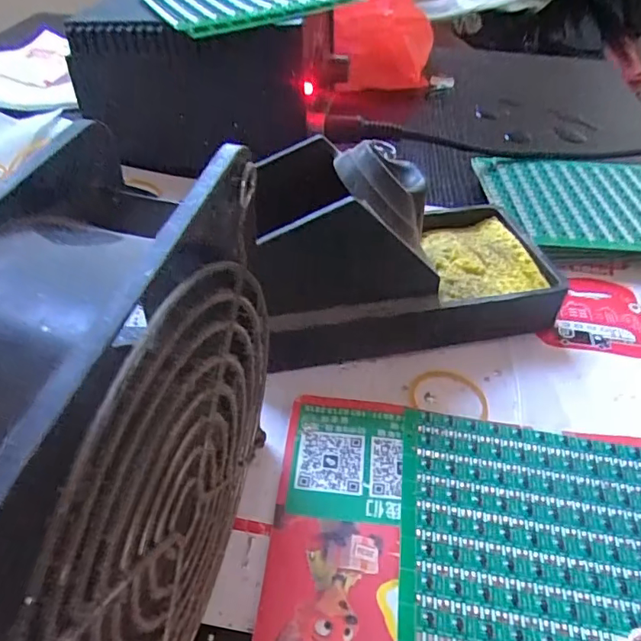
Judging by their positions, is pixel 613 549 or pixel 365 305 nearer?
pixel 613 549

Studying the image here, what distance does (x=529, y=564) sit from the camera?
0.165 meters

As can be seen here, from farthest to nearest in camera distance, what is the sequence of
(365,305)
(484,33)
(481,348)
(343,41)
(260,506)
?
(484,33) > (343,41) > (481,348) > (365,305) > (260,506)

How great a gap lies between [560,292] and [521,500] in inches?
3.77

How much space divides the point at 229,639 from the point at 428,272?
148mm

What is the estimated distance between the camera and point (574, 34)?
4.000 feet

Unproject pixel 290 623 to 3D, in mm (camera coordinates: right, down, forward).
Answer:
(-9, 89, 149)

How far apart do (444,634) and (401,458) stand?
5.7cm

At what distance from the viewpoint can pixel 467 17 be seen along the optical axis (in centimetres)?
110.4

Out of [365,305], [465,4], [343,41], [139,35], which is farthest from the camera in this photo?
[465,4]

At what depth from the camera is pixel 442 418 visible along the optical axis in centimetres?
19.9

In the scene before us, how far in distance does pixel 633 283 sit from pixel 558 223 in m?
0.048

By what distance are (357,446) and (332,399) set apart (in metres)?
0.023

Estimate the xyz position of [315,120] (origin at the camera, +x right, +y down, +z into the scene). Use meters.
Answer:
(-0.003, -0.118, 0.307)

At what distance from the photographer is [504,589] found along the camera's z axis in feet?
0.520

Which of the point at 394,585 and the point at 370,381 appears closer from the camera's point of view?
the point at 394,585

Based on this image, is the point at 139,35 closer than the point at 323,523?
No

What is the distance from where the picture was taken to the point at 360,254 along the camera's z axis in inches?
7.78

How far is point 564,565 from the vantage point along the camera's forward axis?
0.544 ft

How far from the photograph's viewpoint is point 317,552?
0.541 feet

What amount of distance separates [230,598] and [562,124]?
1.359 ft

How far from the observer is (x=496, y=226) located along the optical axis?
268 millimetres

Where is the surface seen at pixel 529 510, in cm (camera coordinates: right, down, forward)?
(7.1, 6.5, 17.7)
